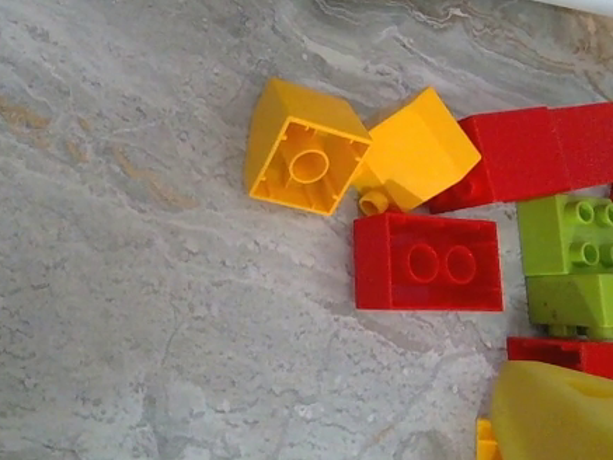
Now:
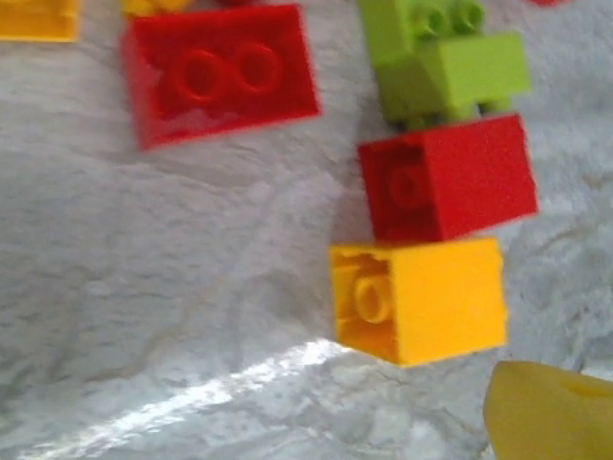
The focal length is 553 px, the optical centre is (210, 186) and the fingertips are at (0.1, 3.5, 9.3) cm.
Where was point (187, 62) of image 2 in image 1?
[412, 250]
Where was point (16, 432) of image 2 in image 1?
out of view
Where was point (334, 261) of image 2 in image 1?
[480, 434]
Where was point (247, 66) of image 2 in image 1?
[453, 262]
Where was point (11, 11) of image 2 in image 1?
[294, 186]
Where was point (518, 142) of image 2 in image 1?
out of view
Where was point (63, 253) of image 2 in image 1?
[284, 376]
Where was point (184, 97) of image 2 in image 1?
[407, 276]
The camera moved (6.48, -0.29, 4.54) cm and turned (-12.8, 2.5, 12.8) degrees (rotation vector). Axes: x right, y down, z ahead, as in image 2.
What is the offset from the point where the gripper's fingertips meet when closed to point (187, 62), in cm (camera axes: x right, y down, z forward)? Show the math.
Same point in image 1: (412, 250)
Lens distortion: small
Corrected for the turn = (412, 250) rotated by (12.8, -2.5, -12.8) degrees = (382, 83)
Parallax in x = 382 - 187 = 195 px
Pixels from centre = 382 - 210 = 172 px
Depth = (focal length * move right - pixels from centre * move ahead) / parallax = (553 * 6.48 - 172 * 4.54) / 195 = (3583.44 - 780.88) / 195 = 2802.56 / 195 = 14.4 cm
Right of the camera = (x - centre x) * depth / focal length = (187 - 210) * 14.4 / 553 = -0.6 cm
Down from the camera = (y - centre y) * depth / focal length = (62 - 186) * 14.4 / 553 = -3.2 cm
From the fingertips = (right, down, depth) - fingertips = (-0.6, -3.2, 14.4) - (0.1, 3.5, 9.3) = (-0.7, -6.7, 5.1) cm
Between the fingers? no
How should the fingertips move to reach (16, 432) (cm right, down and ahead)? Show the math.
Same point in image 1: out of view, so can't triangulate
Estimated depth: about 14.2 cm
Right of the camera = (x - centre x) * depth / focal length = (16 - 210) * 14.2 / 553 = -5.0 cm
Down from the camera = (y - centre y) * depth / focal length = (432 - 186) * 14.2 / 553 = 6.3 cm
From the fingertips = (right, down, depth) - fingertips = (-5.0, 6.3, 14.2) - (0.1, 3.5, 9.3) = (-5.1, 2.8, 4.9) cm
Between the fingers? no
